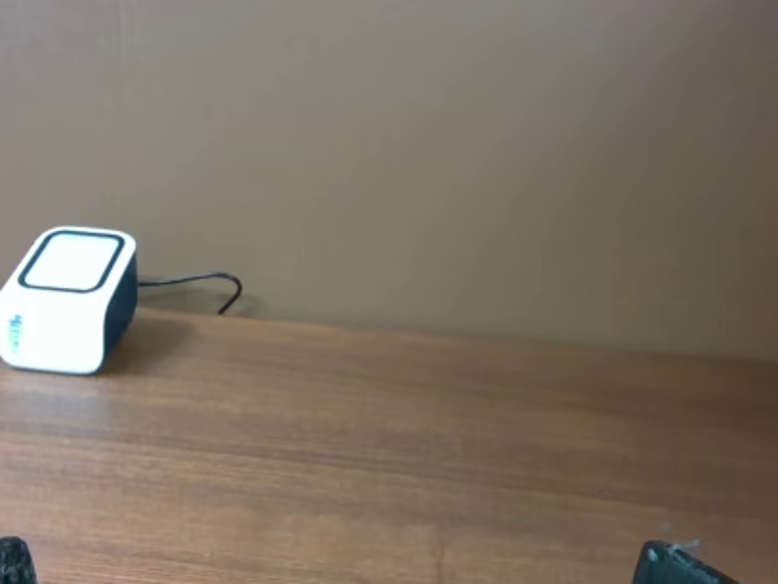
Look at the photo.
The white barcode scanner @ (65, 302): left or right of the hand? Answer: Hmm, left.
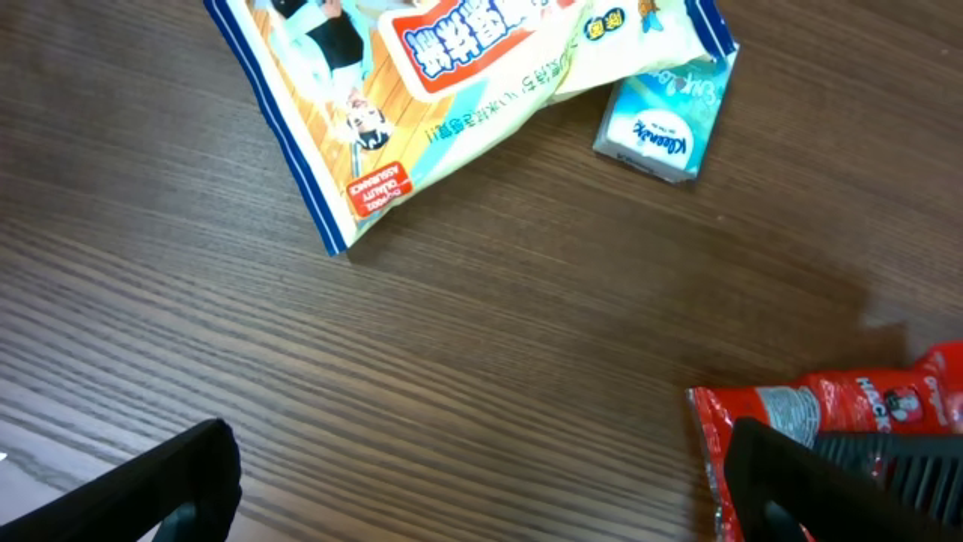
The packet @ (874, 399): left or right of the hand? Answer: Hmm, right.
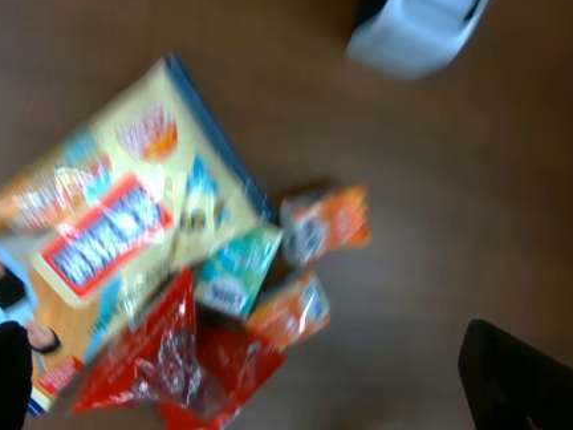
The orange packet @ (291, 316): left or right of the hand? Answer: Hmm, right.
